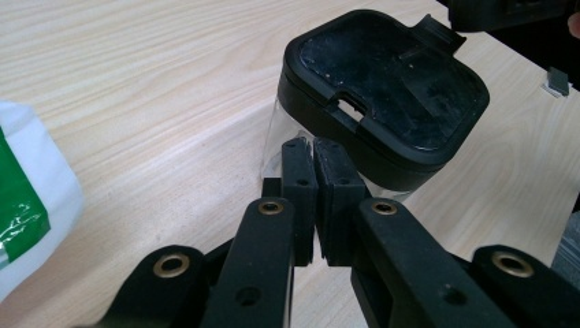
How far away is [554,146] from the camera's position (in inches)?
10.42

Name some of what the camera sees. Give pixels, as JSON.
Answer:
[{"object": "transparent wall", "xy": [279, 130]}]

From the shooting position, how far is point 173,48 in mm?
228

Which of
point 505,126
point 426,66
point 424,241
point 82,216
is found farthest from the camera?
point 505,126

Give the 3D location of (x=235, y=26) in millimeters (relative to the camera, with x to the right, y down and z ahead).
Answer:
(-47, -121, 260)

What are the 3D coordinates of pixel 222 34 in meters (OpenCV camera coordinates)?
(-0.057, -0.109, 0.250)

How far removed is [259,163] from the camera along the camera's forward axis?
0.187 metres

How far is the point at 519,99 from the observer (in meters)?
0.297

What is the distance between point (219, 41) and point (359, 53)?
6.39 inches

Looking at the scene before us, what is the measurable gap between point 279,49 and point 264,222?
0.714 ft

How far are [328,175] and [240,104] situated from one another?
0.479 feet

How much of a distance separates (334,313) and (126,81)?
0.637 feet

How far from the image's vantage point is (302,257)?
0.259 feet

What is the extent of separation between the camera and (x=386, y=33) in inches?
5.22

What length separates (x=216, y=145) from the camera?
0.187 metres

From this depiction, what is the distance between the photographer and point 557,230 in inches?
8.28

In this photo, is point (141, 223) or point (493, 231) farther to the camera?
point (493, 231)

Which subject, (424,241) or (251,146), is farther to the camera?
(251,146)
